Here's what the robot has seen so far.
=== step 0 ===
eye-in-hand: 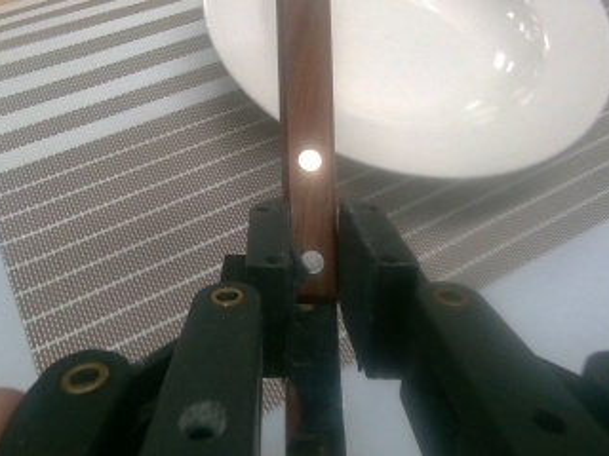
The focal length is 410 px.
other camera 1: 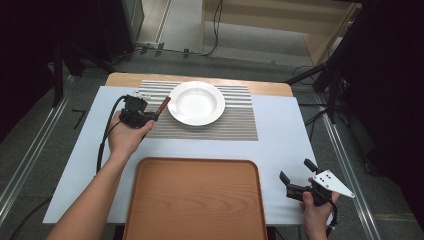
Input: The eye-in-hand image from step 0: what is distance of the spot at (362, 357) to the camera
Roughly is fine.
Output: 9 cm
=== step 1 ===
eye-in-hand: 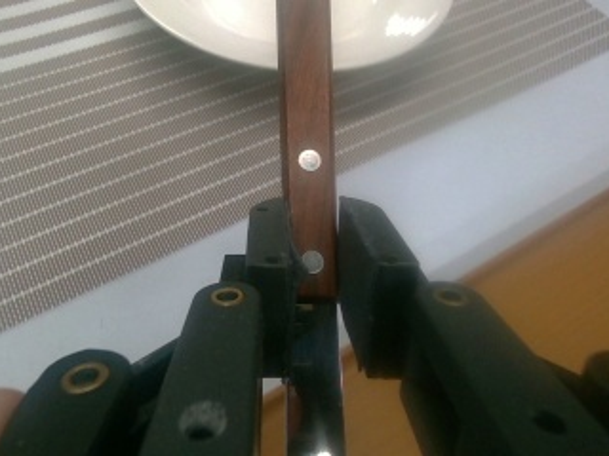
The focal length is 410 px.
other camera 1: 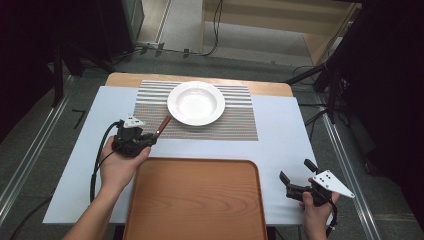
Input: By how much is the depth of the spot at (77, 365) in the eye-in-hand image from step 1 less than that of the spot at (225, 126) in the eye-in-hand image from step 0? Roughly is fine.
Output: 15 cm
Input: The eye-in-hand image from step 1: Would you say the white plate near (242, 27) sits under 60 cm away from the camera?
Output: yes
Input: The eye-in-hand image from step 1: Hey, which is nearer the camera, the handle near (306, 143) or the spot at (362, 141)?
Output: the handle near (306, 143)
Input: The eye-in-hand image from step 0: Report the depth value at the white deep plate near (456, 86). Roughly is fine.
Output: 23 cm
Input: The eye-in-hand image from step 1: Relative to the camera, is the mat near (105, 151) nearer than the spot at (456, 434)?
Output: no
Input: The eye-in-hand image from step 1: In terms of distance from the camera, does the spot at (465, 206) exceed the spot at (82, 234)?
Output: yes
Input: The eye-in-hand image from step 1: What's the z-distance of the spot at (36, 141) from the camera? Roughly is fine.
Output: 21 cm
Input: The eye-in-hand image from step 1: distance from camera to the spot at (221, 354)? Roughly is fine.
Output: 6 cm
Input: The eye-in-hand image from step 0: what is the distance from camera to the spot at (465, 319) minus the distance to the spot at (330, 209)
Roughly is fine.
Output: -3 cm
